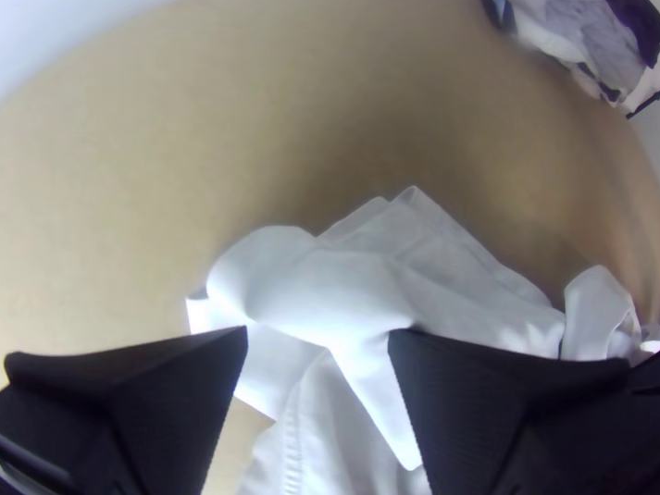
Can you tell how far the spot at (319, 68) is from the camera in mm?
~231mm

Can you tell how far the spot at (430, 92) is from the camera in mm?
~247mm

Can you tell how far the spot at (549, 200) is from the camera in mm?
~245mm

